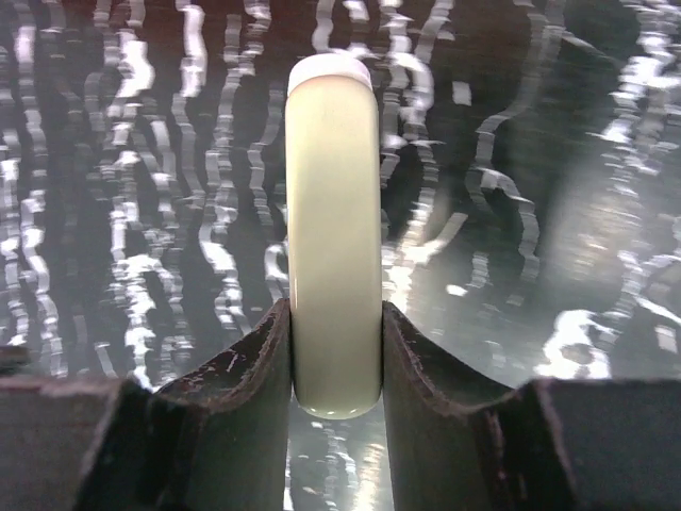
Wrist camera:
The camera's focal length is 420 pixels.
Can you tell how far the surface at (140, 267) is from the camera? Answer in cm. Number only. 31.9
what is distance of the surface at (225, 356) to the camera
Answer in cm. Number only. 9.5
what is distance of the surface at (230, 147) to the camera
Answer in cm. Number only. 26.0
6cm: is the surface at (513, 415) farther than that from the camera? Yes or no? no
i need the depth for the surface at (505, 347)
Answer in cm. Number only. 20.9
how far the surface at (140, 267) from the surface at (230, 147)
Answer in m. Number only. 0.129
